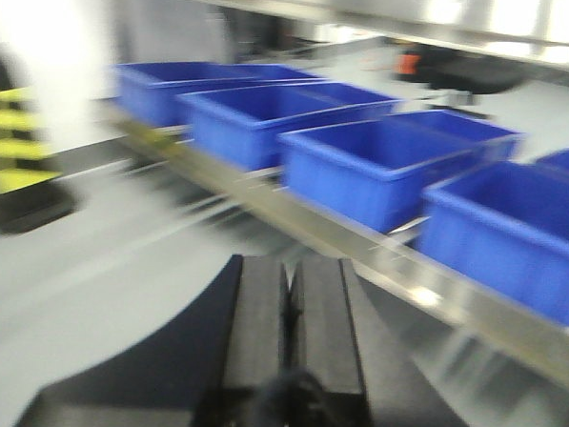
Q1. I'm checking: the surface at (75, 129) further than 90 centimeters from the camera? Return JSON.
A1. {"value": true}

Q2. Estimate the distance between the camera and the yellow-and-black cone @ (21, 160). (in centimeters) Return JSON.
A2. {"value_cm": 170}

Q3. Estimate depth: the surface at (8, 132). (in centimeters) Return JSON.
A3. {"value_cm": 164}

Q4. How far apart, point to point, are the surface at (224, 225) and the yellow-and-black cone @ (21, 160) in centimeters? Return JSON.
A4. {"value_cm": 77}

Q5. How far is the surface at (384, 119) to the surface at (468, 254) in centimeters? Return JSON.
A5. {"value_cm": 69}

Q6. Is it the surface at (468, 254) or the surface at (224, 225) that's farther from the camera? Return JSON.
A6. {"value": "surface at (224, 225)"}

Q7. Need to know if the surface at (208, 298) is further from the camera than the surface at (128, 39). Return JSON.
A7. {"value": false}

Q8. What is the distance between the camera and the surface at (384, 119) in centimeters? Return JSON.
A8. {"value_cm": 159}

